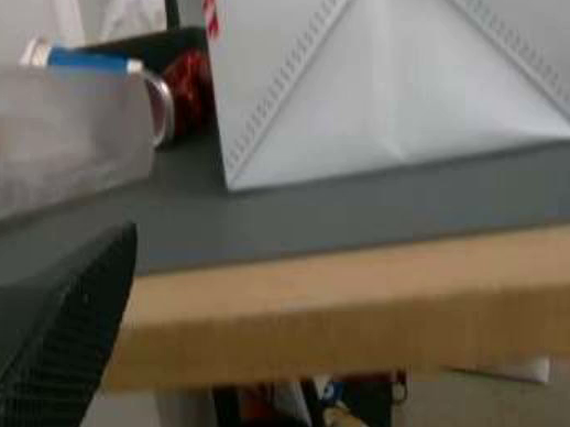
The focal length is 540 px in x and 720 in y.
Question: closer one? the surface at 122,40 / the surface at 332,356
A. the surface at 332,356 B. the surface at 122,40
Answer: A. the surface at 332,356

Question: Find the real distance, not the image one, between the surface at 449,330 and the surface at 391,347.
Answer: 0.7 inches.

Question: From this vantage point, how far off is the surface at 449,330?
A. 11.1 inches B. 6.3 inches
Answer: B. 6.3 inches

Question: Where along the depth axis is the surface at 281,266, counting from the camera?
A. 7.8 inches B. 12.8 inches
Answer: A. 7.8 inches

